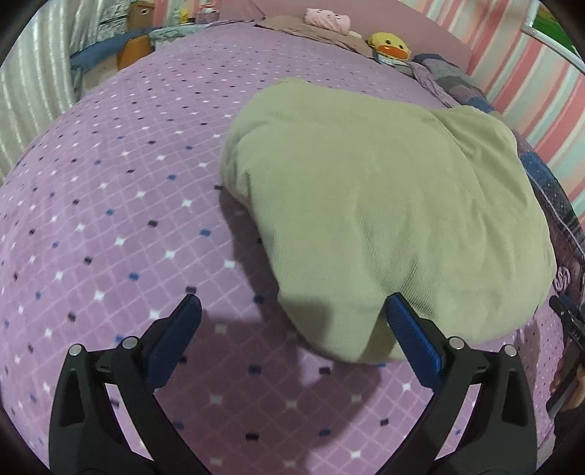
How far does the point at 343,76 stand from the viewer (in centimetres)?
44.0

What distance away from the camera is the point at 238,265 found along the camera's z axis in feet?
0.50

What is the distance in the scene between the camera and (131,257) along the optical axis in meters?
0.13

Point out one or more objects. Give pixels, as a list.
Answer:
- purple patterned bedspread (109, 190)
- large beige garment (384, 204)

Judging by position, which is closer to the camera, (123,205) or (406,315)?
(406,315)

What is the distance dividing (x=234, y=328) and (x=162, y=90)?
0.35 metres

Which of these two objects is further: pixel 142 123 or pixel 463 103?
pixel 463 103

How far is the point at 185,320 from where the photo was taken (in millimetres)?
87

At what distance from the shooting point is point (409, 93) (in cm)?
59.9

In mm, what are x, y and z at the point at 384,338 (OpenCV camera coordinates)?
(50, 58, 108)

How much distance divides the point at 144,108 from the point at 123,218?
187mm

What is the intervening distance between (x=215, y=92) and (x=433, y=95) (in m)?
1.21

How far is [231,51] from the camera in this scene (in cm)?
41.2

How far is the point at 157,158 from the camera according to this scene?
18.1 cm

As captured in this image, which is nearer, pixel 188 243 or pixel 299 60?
pixel 188 243

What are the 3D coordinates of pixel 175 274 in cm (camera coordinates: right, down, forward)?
(-7.9, 2.7, 13.6)

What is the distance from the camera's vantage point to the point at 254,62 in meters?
0.37

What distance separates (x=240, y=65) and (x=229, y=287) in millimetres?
433
